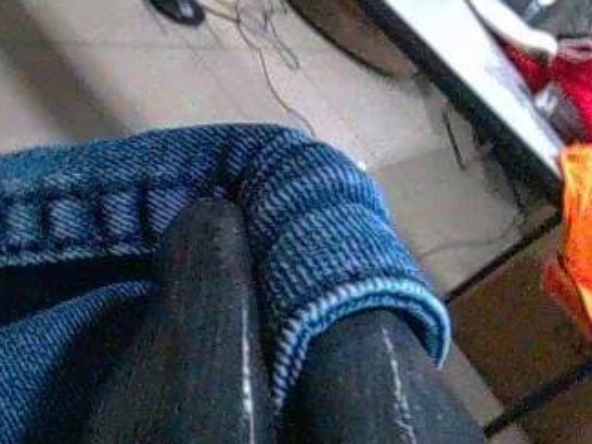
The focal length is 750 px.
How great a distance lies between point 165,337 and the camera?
0.07 m

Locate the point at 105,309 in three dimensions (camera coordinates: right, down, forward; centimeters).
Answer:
(-2.4, 1.1, 9.4)

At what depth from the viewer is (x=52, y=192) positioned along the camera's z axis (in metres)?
0.11

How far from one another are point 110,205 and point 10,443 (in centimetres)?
3.5

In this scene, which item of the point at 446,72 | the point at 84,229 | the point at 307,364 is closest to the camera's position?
the point at 307,364

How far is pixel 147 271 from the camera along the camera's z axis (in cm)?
10.3

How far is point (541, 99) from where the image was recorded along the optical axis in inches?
37.95

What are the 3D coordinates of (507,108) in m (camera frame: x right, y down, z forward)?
(0.235, -0.130, 0.873)

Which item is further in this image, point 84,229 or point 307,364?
point 84,229

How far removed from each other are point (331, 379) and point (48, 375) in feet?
0.13

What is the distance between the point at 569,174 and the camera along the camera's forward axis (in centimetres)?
83.1

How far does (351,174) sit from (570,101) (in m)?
0.92

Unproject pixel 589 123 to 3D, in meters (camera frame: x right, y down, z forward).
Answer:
(0.338, -0.117, 0.915)

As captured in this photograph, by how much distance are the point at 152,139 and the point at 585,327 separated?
0.79 m

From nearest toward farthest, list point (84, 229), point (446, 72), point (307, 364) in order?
point (307, 364)
point (84, 229)
point (446, 72)

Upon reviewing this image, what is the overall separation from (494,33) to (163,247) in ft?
3.53

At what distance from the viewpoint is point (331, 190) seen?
87 mm

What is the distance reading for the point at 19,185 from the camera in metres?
0.11

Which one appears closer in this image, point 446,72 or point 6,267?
point 6,267

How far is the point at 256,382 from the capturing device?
0.06m

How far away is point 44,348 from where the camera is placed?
8.8 cm

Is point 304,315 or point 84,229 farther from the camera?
point 84,229
